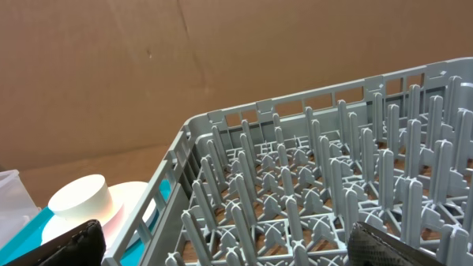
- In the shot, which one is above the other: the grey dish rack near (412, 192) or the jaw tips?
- The grey dish rack near (412, 192)
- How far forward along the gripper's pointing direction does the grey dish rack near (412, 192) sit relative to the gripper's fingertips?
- 0.112m
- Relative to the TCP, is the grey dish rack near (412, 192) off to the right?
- Yes
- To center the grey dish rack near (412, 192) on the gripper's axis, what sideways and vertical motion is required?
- Right: 0.163m, then down: 0.061m
